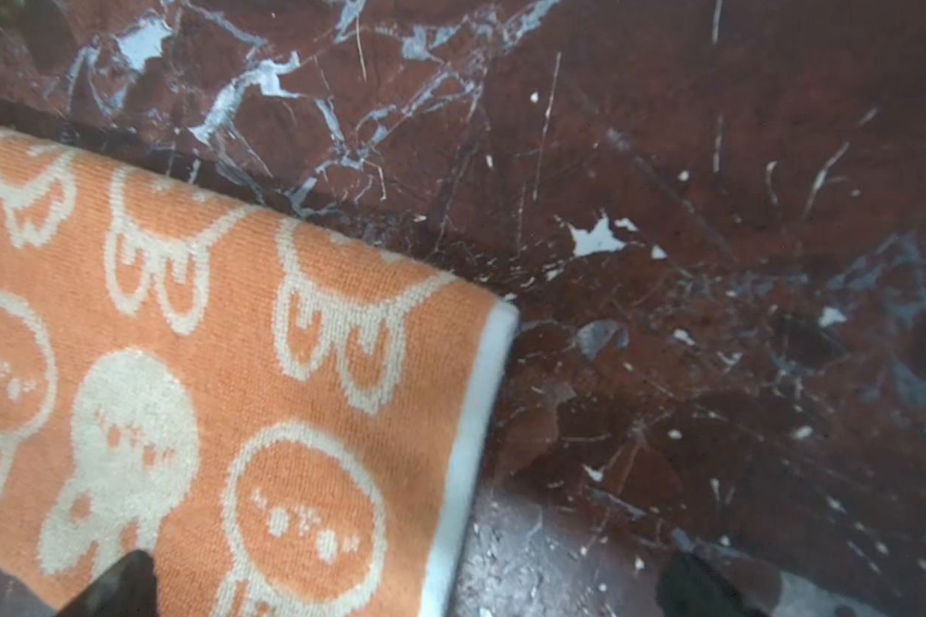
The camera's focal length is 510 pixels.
Operator: Does the ray from the fingers go within 4 cm of the orange-cream towel near (124,362)?
Robot: Nope.
